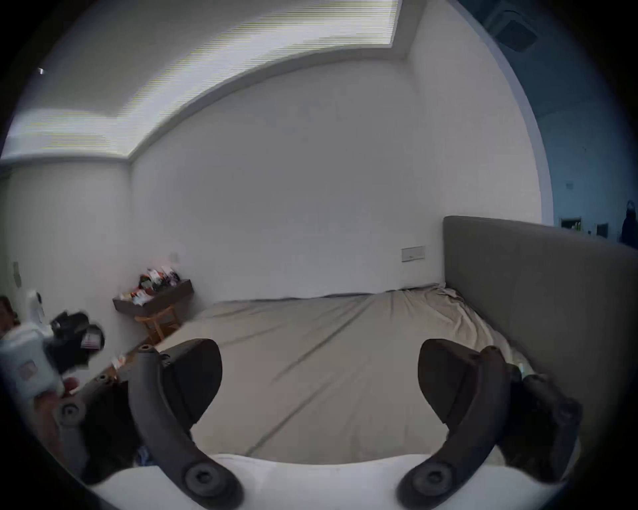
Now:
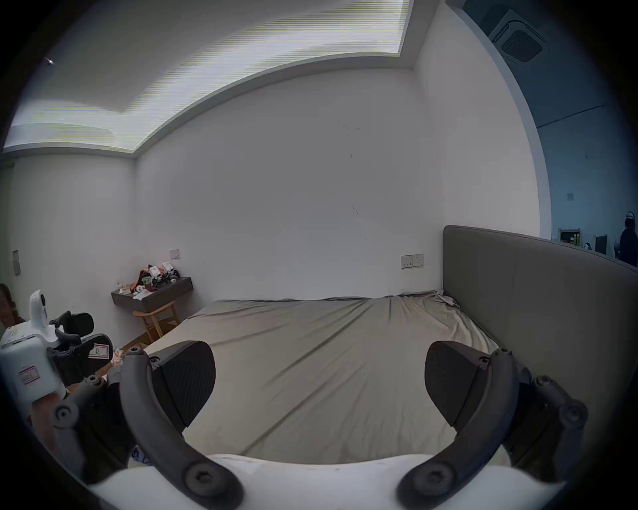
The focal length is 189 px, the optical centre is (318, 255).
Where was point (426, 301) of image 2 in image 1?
[429, 294]
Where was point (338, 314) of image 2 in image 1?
[340, 311]
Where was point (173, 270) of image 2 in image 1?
[173, 273]
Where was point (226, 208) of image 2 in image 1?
[222, 209]
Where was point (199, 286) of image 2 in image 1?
[199, 288]
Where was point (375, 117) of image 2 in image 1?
[369, 109]
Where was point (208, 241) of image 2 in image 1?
[206, 243]
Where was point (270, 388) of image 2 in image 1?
[272, 389]
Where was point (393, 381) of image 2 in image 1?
[396, 378]
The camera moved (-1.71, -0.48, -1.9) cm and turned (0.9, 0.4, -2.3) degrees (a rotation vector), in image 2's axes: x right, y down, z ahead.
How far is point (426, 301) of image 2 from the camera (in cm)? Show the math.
In image 1: (429, 294)
Lens distortion: too large to triangulate
Estimated depth ≈ 115.1 cm
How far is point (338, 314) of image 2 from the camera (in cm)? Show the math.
In image 1: (340, 311)
Lens distortion: small
With the camera's turn undone = (340, 311) rotated by (-0.9, -0.4, 2.3) degrees = (336, 315)
Shift in x = 336 − 338 = -2 px, too small to triangulate
Estimated depth ≈ 117.2 cm
